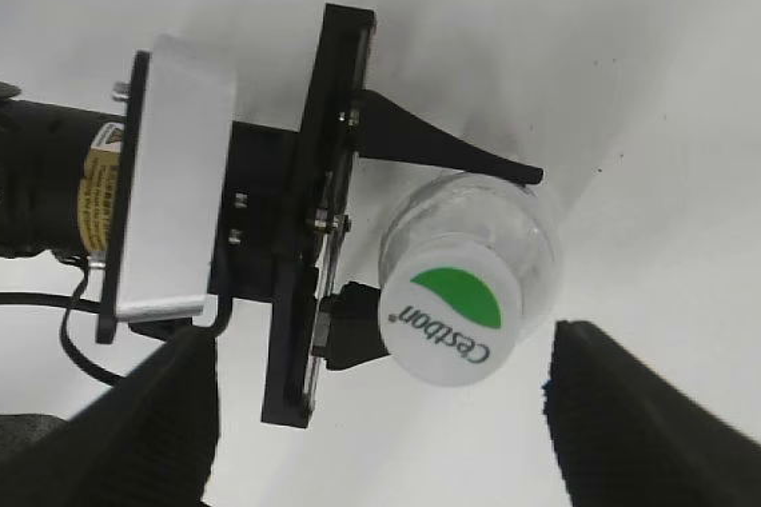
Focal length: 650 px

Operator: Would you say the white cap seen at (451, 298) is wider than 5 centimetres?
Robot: no
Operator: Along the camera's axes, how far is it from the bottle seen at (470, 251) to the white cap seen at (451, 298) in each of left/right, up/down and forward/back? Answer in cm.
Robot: left 0.4 centimetres / down 1.0 centimetres / back 0.3 centimetres
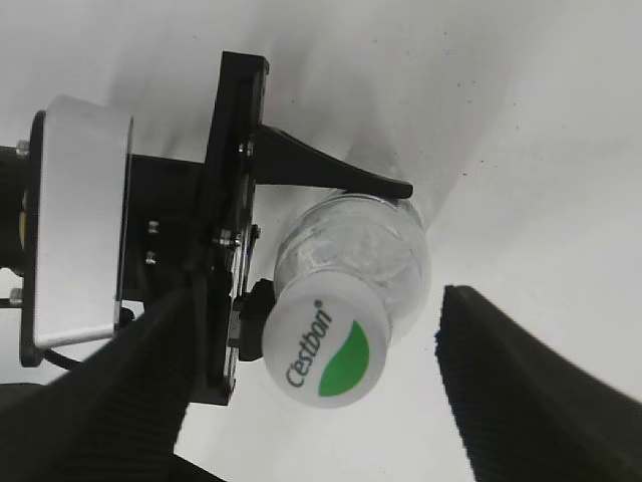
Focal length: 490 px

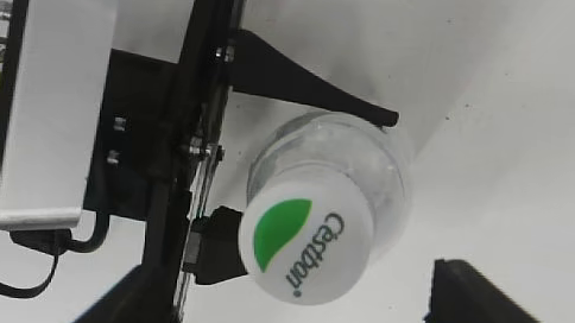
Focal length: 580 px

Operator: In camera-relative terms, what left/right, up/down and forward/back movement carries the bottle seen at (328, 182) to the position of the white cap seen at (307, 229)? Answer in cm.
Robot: left 0.5 centimetres / down 1.1 centimetres / back 0.4 centimetres
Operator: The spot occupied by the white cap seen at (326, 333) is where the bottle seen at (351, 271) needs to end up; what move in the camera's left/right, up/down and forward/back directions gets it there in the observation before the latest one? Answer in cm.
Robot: left 0.7 centimetres / down 1.3 centimetres / back 2.1 centimetres
